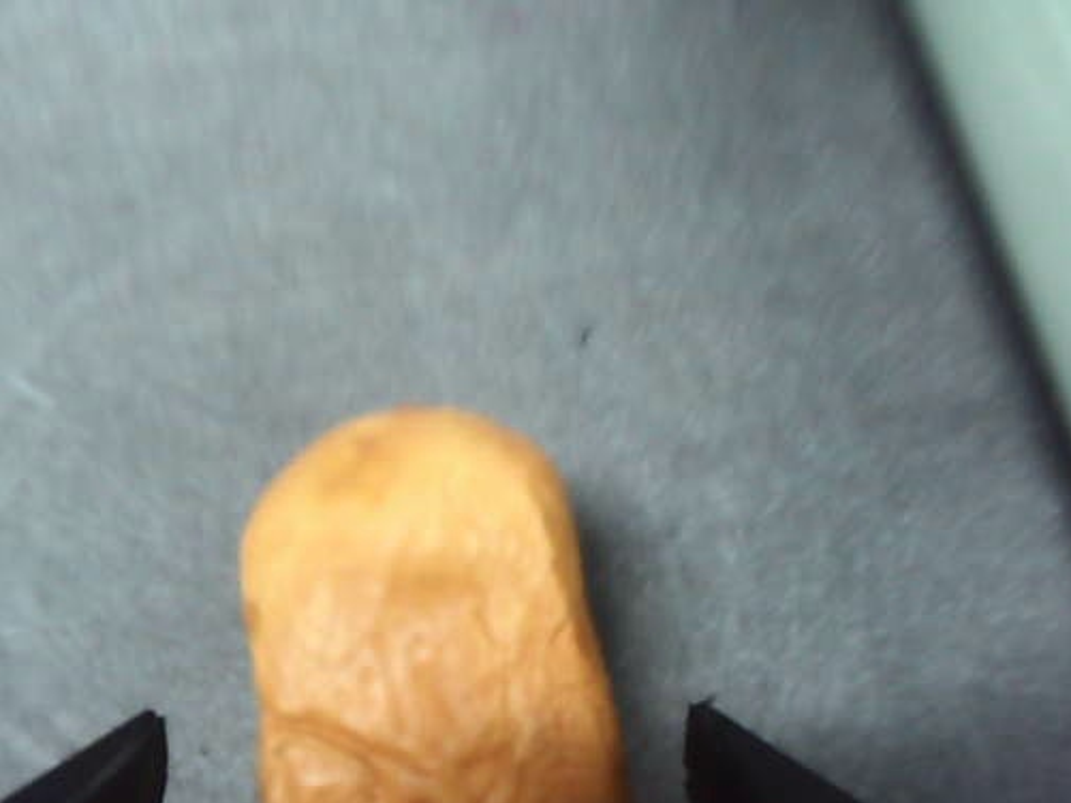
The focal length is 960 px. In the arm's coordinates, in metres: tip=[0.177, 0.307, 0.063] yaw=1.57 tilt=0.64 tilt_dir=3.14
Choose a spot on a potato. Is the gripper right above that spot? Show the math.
Potato: pixel (443, 727)
Where the gripper would land: (433, 740)
Offset right in the picture ≈ 0.000 m
Offset up in the picture ≈ 0.001 m
Picture right, in the arm's axes = (cos(yaw), sin(yaw)) = (cos(1.57), sin(1.57)) = (0.001, 1.000)
Picture up, in the arm's axes = (-sin(yaw), cos(yaw)) = (-1.000, 0.001)
Move = offset right · picture right + offset up · picture up = 0.000 · (0.001, 1.000) + 0.001 · (-1.000, 0.001) = (-0.001, 0.000) m
Target = tip + move = (0.177, 0.307) + (-0.001, 0.000) = (0.176, 0.307) m
Length of the move = √((-0.001)² + 0.000²) = 0.001 m
Lined up (within 0.02 m)? 0.001 < 0.02, so yes
